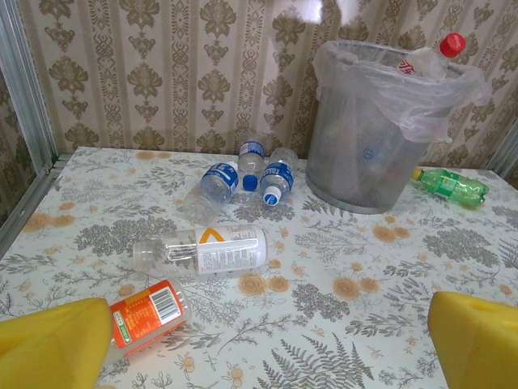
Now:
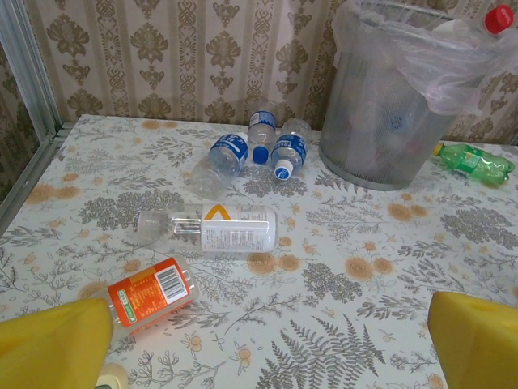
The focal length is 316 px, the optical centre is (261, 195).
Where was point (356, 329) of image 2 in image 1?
[345, 347]
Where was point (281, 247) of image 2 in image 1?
[271, 269]
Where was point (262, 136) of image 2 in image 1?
[251, 165]
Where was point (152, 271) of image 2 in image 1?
[147, 292]
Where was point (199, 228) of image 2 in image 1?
[194, 252]
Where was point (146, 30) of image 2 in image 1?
[141, 69]
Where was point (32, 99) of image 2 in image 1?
[31, 133]
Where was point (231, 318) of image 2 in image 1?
[223, 339]
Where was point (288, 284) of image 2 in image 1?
[278, 304]
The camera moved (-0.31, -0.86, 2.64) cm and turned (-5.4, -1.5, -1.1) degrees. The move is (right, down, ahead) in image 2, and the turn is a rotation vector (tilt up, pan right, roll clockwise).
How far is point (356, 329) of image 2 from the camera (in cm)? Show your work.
Match in image 1: (345, 347)
Lens distortion: small
Corrected for the turn = (345, 347) rotated by (5.4, 1.5, 1.1) degrees = (348, 314)
Shift in y = 314 - 329 = -15 px
Pixels from centre = 314 - 195 = 119 px
Depth = (focal length * move down - pixels from centre * move ahead) / shift = (316 * (-0.86) - 119 * 2.64) / (-15) = (-271.76 - 314.16) / (-15) = -585.92 / (-15) = 39.1 cm
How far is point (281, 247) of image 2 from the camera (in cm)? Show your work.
Match in image 1: (271, 269)
Lens distortion: small
Corrected for the turn = (271, 269) rotated by (5.4, 1.5, 1.1) degrees = (278, 238)
Shift in y = 238 - 247 = -9 px, too small to triangulate
Depth ~ 47.8 cm
